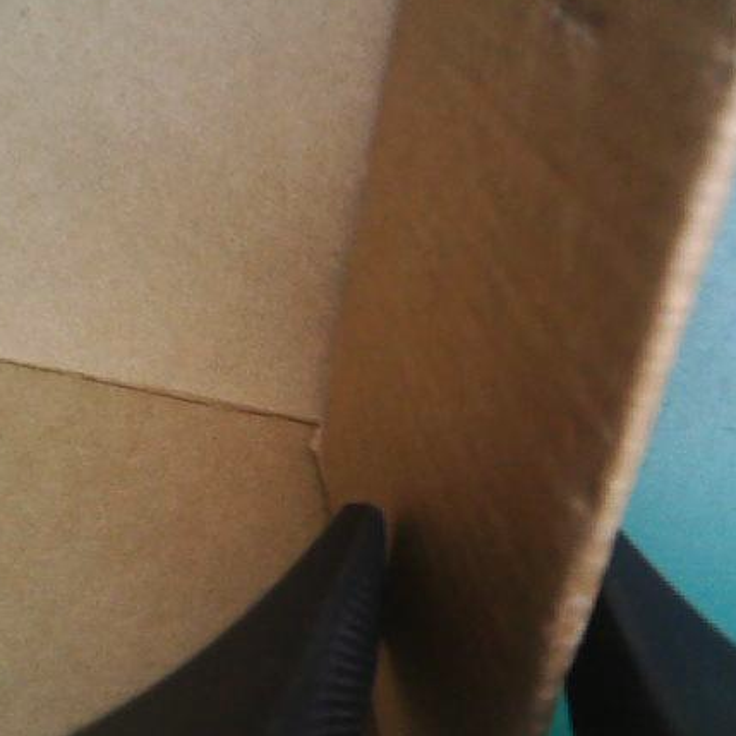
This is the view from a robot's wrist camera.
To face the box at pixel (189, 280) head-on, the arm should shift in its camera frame up.
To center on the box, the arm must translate left.
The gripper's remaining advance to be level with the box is 0.07m.
